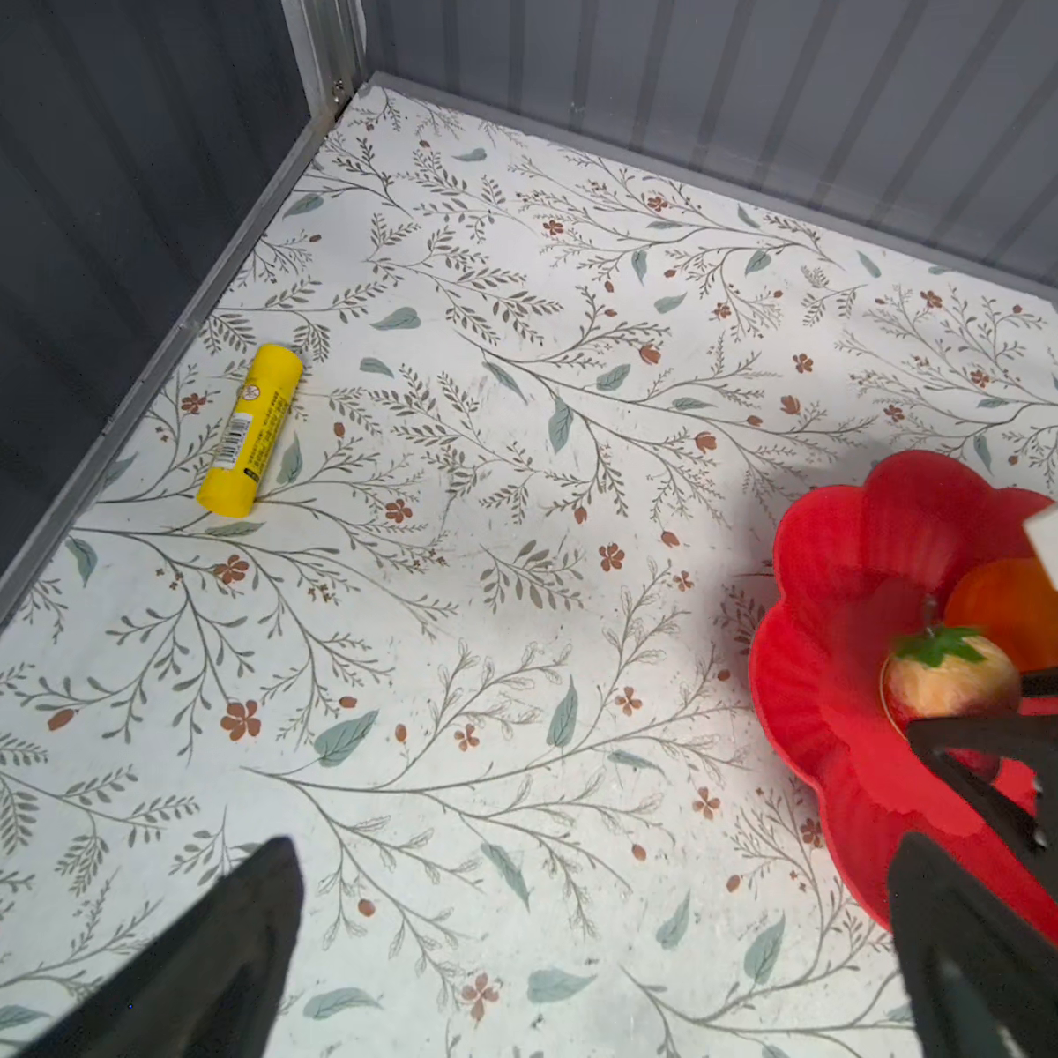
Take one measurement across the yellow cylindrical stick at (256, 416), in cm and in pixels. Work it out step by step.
Physical span ≈ 9.9 cm
Edges: (219, 514), (284, 347)
Span in pixels = sqrt((284 - 219)^2 + (514 - 347)^2) = 179 px
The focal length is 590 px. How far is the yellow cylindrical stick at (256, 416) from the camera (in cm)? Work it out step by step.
Distance from the camera = focal length * physical span / span in pixels = 590 * 9.9 / 179 = 32.6 cm
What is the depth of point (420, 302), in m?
0.407
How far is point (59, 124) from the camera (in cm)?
31.2
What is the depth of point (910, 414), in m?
0.436
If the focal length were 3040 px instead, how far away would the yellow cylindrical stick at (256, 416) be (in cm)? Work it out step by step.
Distance from the camera = focal length * physical span / span in pixels = 3040 * 9.9 / 179 = 168.1 cm
